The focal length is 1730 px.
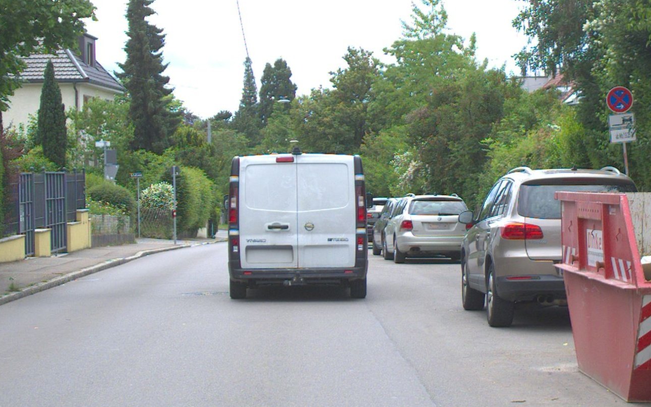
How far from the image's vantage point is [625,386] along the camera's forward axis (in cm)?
1221

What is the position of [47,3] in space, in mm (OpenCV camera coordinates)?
(-4301, -3073, 26742)

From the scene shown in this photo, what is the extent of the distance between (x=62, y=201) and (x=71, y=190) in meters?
1.42

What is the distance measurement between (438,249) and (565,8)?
6.86 m

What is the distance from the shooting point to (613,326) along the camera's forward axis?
12432mm

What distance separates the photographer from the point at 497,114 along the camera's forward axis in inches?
2238

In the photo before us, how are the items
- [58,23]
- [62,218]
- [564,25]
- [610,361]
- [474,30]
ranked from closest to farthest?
[610,361], [58,23], [564,25], [62,218], [474,30]

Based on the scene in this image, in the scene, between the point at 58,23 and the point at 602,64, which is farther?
the point at 602,64

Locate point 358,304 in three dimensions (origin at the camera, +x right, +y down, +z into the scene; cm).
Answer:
(43, 130, 2235)

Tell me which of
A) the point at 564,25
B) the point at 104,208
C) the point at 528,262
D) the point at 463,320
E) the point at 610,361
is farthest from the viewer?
the point at 104,208

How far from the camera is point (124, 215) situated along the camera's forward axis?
59.4 metres

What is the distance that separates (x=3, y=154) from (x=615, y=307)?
23.4 meters

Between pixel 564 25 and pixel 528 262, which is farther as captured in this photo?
pixel 564 25

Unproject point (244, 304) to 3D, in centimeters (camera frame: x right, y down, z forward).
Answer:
(-105, 130, 2245)

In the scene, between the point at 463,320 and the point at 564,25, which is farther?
the point at 564,25

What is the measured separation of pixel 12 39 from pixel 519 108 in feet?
96.4

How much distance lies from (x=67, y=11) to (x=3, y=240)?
29.3ft

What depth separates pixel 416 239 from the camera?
3624 centimetres

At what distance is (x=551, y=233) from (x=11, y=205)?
764 inches

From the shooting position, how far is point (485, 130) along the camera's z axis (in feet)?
184

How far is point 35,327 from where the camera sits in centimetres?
1951

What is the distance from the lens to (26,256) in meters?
36.2

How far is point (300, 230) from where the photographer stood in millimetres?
21919
